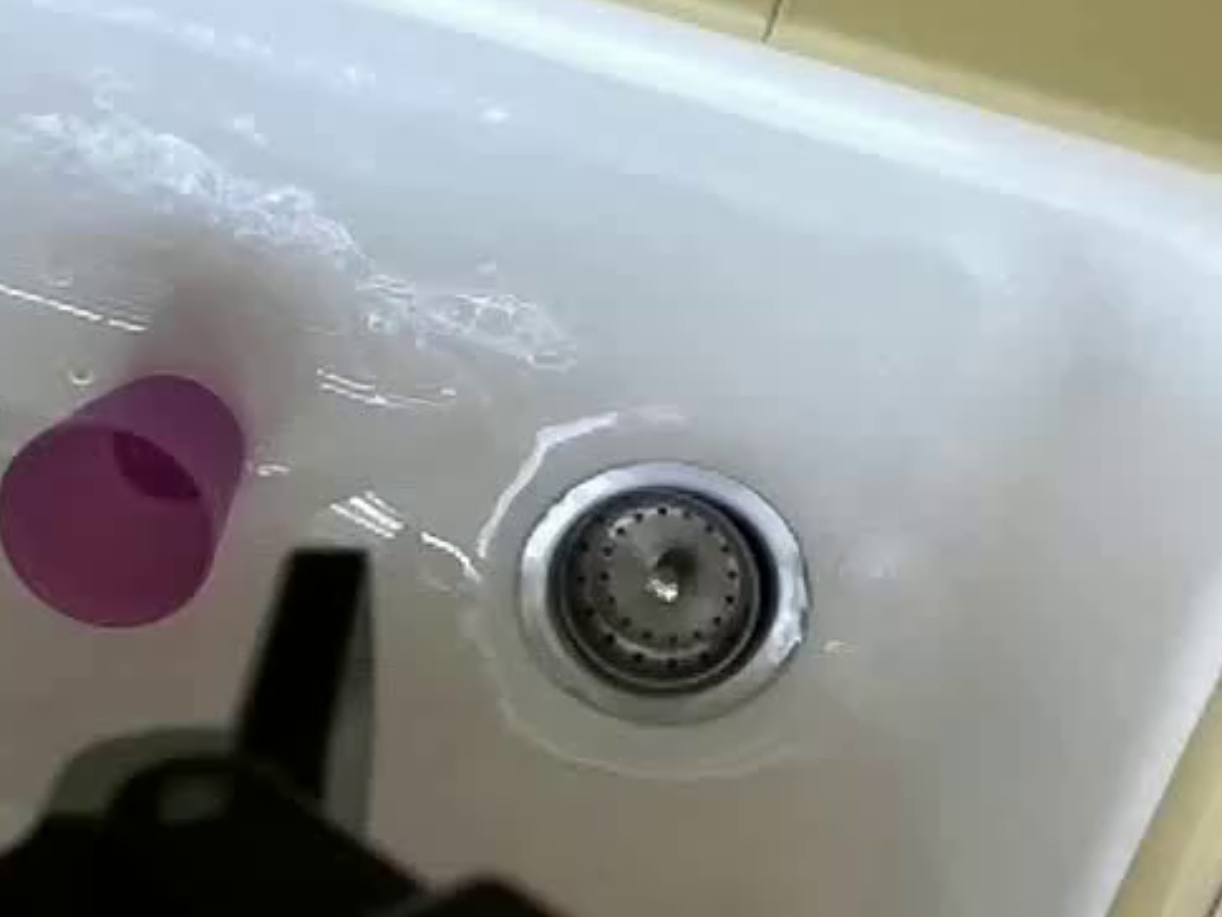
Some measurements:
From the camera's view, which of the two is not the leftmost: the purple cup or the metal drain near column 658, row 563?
the metal drain
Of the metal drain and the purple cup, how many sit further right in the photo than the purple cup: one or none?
one
